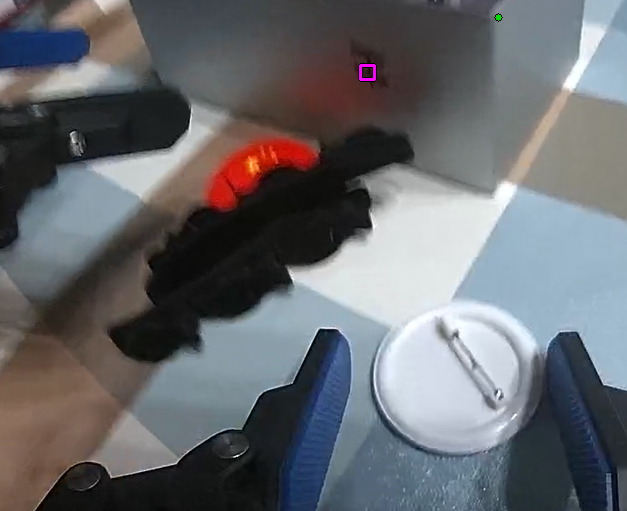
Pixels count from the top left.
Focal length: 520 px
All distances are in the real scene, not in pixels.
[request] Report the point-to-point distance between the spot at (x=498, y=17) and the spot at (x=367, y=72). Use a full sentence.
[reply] The straight-line distance between the spot at (x=498, y=17) and the spot at (x=367, y=72) is 49 millimetres.
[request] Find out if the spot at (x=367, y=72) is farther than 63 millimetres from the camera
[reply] Yes.
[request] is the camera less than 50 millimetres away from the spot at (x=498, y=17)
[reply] No.
